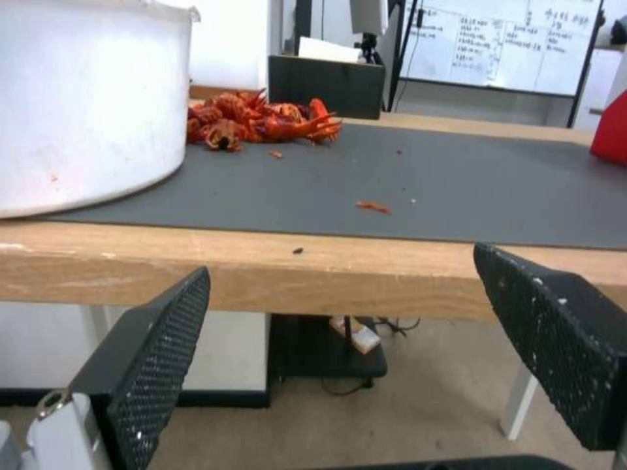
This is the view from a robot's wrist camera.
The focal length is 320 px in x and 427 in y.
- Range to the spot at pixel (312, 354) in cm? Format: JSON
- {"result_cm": 117.3}
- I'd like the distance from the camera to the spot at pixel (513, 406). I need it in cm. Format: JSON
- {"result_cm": 101.6}
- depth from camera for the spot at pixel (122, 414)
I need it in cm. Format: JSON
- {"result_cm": 6.6}
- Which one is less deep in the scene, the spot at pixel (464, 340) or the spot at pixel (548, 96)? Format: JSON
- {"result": "spot at pixel (464, 340)"}
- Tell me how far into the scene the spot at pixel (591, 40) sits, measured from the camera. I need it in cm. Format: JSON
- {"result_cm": 243.4}
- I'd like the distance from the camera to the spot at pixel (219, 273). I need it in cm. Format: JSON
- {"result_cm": 15.6}
